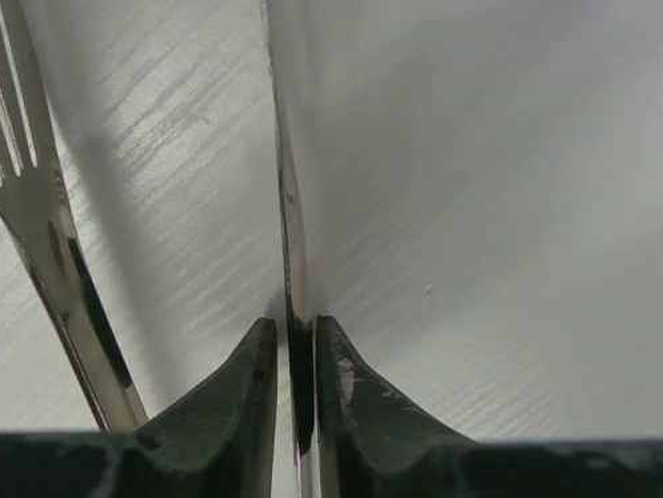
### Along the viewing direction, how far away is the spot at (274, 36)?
around 128 millimetres

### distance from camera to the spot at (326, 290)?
around 147 millimetres

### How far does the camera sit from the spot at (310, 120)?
around 134 millimetres

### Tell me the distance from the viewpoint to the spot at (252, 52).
around 129 millimetres

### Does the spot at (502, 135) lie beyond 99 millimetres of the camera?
yep

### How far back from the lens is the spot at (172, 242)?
around 141 millimetres

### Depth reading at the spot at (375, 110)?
around 135 millimetres

